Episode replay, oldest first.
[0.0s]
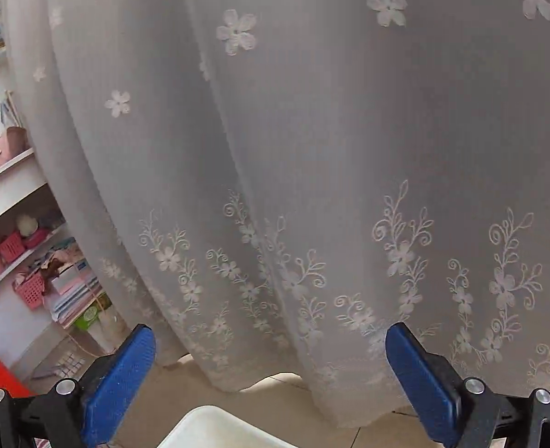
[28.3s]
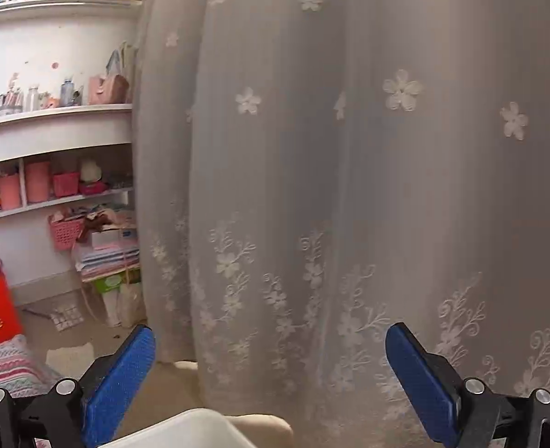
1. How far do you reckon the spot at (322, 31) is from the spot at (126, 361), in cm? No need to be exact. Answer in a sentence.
Taking depth into account, the spot at (322, 31) and the spot at (126, 361) are 42 centimeters apart.
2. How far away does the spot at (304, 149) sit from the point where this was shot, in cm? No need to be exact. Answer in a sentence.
The spot at (304, 149) has a depth from the camera of 38 centimeters.
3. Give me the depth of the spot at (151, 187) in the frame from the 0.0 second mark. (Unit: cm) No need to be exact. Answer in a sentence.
The distance from the camera to the spot at (151, 187) in the frame from the 0.0 second mark is 38 centimeters.
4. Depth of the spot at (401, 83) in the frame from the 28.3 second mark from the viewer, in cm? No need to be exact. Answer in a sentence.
The spot at (401, 83) in the frame from the 28.3 second mark lies at roughly 21 centimeters from the camera.
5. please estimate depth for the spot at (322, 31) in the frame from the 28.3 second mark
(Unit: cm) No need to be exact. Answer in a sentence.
The spot at (322, 31) in the frame from the 28.3 second mark sits 33 centimeters from the camera.
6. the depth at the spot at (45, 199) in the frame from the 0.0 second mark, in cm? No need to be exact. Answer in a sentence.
The distance from the camera to the spot at (45, 199) in the frame from the 0.0 second mark is 83 centimeters.
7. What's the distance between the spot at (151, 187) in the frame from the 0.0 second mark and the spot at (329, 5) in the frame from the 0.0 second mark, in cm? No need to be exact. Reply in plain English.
Straight-line distance, the spot at (151, 187) in the frame from the 0.0 second mark to the spot at (329, 5) in the frame from the 0.0 second mark: 32 centimeters.
